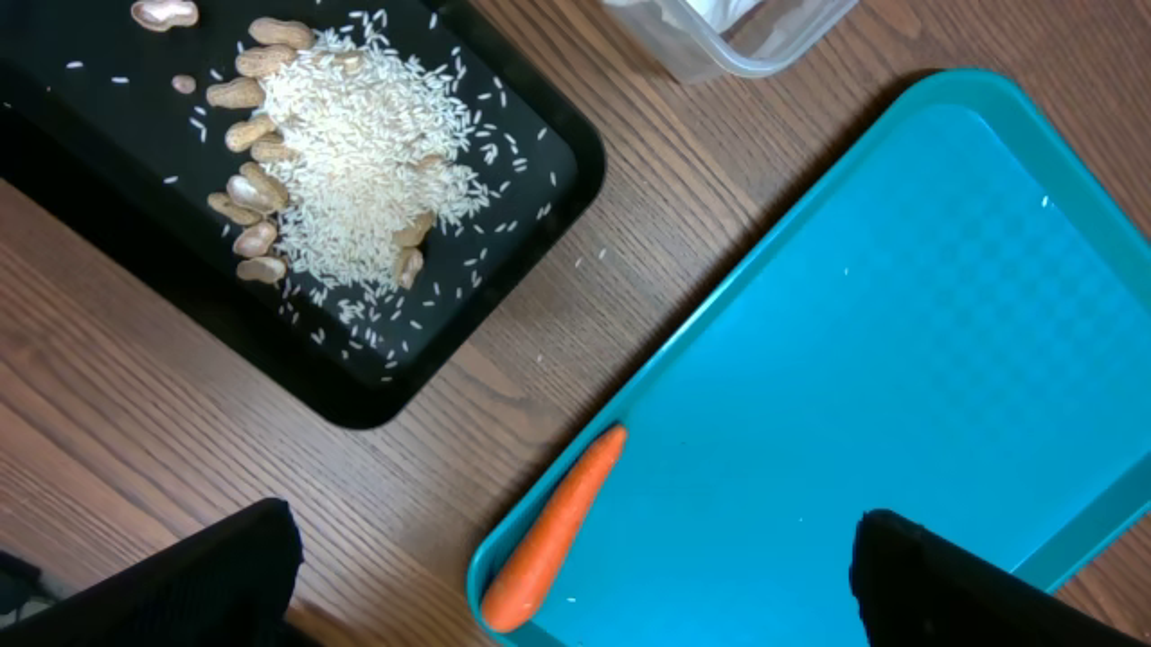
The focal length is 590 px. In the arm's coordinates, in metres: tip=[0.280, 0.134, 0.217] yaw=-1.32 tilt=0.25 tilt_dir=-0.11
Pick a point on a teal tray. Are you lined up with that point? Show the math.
Teal tray: at (905, 369)
Going straight down, the gripper lands at: (537, 296)
Offset right in the picture ~ 0.214 m
Offset up in the picture ~ -0.042 m
Picture right, in the arm's axes = (cos(yaw), sin(yaw)) = (cos(-1.32), sin(-1.32)) = (0.248, -0.969)
Picture up, in the arm's axes = (-sin(yaw), cos(yaw)) = (0.969, 0.248)
Move = offset right * picture right + offset up * picture up = 0.214 * (0.248, -0.969) + (-0.042) * (0.969, 0.248) = (0.012, -0.218) m
New position = tip + move = (0.280, 0.134) + (0.012, -0.218) = (0.292, -0.084) m
Distance to move = sqrt(0.012**2 + (-0.218)**2) = 0.218 m
Lined up (within 0.02 m)? 0.218 >= 0.02, so no
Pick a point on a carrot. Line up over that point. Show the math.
Carrot: at (517, 592)
Going straight down, the gripper lands at: (537, 296)
Offset right in the picture ~ -0.012 m
Offset up in the picture ~ -0.161 m
Picture right, in the arm's axes = (cos(yaw), sin(yaw)) = (cos(-1.32), sin(-1.32)) = (0.248, -0.969)
Picture up, in the arm's axes = (-sin(yaw), cos(yaw)) = (0.969, 0.248)
Move = offset right * picture right + offset up * picture up = -0.012 * (0.248, -0.969) + (-0.161) * (0.969, 0.248) = (-0.159, -0.028) m
New position = tip + move = (0.280, 0.134) + (-0.159, -0.028) = (0.121, 0.106) m
Distance to move = sqrt((-0.159)**2 + (-0.028)**2) = 0.161 m
Lined up to begin with (within 0.02 m)? 0.161 >= 0.02, so no
